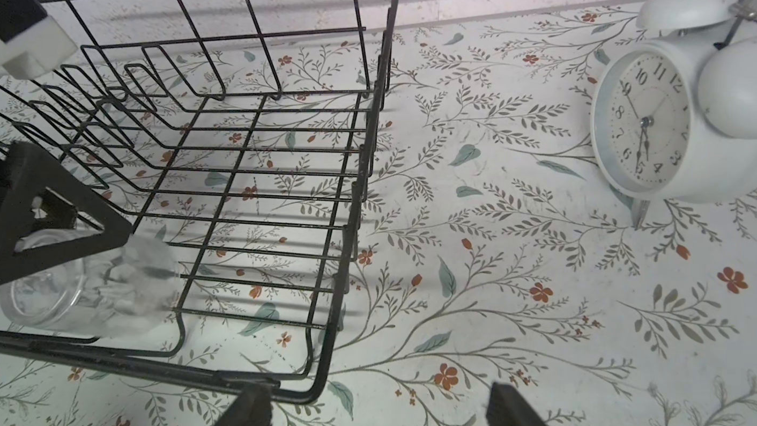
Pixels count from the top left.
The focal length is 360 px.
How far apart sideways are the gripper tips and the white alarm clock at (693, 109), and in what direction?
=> Right by 18.1 cm.
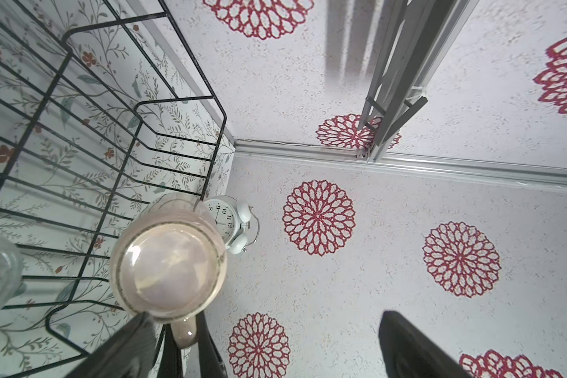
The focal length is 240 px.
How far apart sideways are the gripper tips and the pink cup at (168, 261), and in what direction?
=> Left by 7.5 cm.
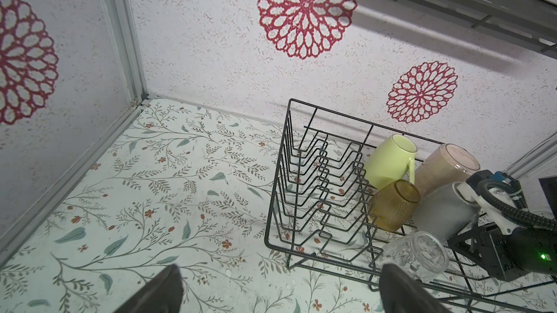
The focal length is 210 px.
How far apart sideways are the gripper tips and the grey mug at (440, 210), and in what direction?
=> Right by 31.2 cm.
